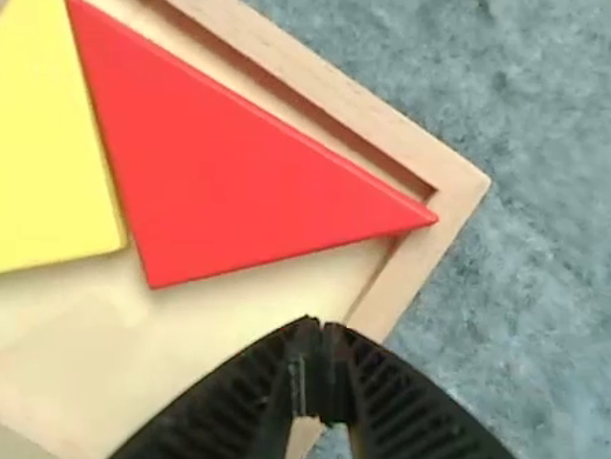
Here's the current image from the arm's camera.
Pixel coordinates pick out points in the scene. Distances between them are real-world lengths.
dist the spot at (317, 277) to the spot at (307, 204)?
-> 0.020 m.
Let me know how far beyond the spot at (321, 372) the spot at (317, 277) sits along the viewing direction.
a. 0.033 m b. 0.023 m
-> a
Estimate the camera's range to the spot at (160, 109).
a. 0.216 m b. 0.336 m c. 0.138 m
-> c
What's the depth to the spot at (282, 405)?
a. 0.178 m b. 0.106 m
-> b
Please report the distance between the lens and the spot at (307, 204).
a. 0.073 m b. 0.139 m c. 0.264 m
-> b
